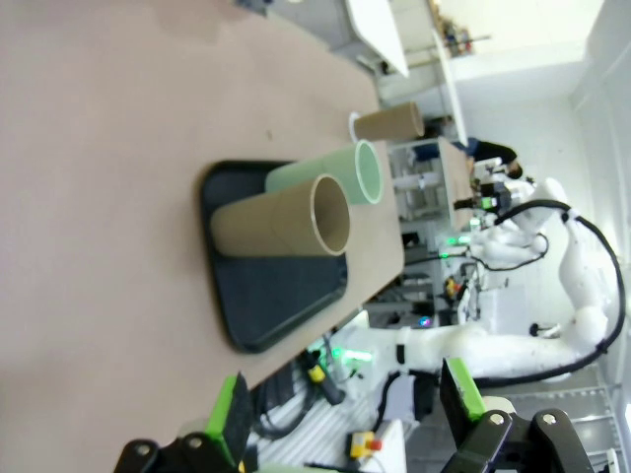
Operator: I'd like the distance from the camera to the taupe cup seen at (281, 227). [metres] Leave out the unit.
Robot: 0.37
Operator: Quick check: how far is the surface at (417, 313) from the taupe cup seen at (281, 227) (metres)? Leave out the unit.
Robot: 2.33
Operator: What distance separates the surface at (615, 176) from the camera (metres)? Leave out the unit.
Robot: 3.00
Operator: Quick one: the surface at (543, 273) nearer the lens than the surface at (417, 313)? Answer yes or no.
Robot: no
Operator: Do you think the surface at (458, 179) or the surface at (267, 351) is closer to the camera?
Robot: surface at (267, 351)
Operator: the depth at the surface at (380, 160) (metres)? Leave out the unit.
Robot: 0.98
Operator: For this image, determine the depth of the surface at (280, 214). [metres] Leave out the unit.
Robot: 0.37
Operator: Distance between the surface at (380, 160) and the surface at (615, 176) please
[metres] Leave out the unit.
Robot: 3.82
